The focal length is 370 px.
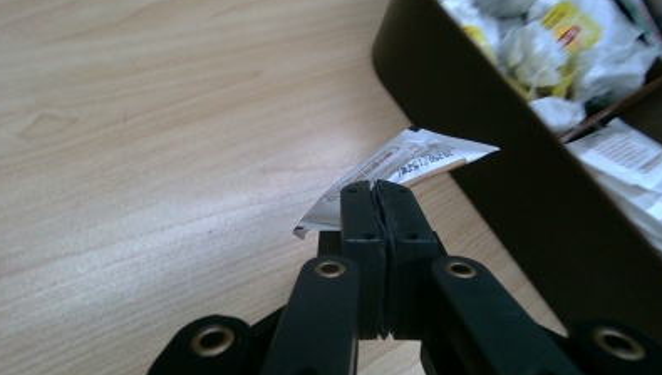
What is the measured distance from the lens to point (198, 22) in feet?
0.689

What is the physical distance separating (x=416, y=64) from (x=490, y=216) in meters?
0.088

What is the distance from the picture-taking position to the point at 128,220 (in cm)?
15.5

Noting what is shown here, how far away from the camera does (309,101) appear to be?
7.98 inches

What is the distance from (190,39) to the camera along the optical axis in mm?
203

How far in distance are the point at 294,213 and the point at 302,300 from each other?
109 millimetres

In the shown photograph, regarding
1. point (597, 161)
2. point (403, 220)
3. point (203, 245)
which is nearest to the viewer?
point (403, 220)

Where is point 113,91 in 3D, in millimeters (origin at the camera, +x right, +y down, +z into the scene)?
(-107, -47, 180)

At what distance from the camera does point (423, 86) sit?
7.50 inches

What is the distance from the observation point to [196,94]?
0.620 ft

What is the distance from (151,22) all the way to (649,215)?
0.914 ft

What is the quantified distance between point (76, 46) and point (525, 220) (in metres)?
0.238

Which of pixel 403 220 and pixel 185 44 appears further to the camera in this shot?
pixel 185 44

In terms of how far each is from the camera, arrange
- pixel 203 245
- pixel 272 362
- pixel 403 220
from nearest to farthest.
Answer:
1. pixel 272 362
2. pixel 403 220
3. pixel 203 245

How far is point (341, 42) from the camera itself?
0.749 feet

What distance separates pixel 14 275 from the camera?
0.138 m

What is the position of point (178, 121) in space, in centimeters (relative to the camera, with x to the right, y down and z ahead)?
(-7.5, -3.3, 18.0)

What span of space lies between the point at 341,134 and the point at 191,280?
0.103m

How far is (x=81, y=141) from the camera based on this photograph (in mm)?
165

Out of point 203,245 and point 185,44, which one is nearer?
point 203,245

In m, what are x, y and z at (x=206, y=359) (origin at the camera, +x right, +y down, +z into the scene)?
(-0.019, 0.026, 0.054)

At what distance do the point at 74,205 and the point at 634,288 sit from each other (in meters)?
0.228

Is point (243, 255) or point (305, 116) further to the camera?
point (305, 116)
